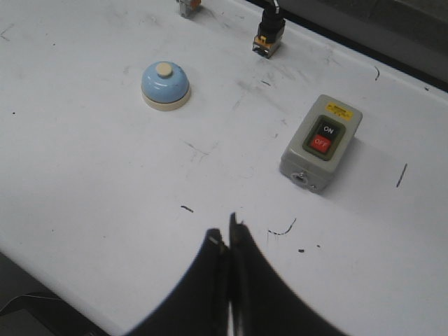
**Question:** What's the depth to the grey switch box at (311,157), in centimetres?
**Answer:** 36.1 cm

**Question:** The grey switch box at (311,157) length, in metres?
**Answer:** 0.106 m

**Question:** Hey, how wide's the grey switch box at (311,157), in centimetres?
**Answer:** 5.4 cm

